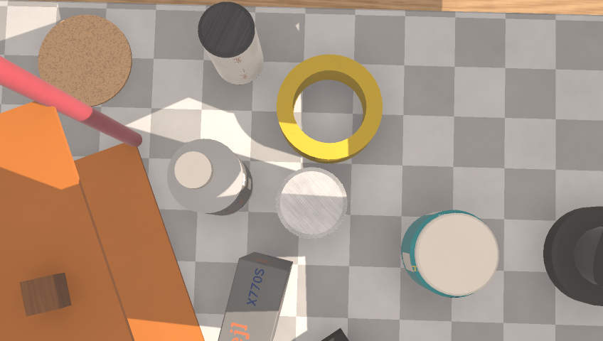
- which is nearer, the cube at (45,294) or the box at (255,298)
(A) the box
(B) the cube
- B
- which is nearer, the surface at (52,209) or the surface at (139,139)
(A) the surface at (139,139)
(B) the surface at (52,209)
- B
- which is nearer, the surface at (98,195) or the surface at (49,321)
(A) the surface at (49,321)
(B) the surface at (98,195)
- A
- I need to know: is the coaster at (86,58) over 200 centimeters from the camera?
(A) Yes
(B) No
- B
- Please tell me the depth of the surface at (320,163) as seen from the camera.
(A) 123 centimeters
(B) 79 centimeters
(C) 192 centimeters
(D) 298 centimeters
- B
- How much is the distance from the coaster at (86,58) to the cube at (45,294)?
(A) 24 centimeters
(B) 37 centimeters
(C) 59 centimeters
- B
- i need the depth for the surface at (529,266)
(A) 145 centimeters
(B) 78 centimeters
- B
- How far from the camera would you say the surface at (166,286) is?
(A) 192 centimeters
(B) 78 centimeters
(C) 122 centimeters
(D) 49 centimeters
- B
